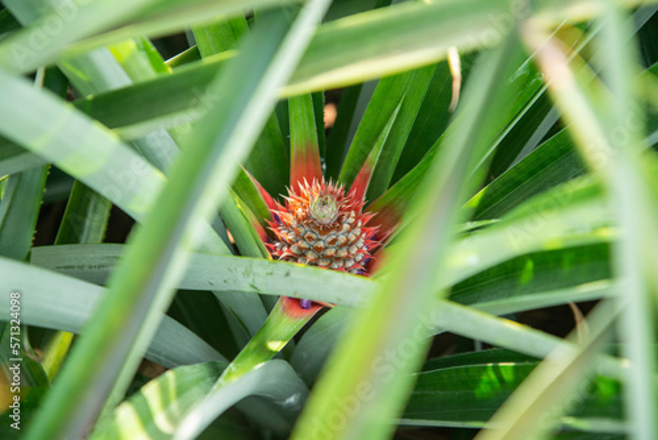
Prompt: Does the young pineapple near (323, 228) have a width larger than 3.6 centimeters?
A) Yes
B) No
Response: A) Yes

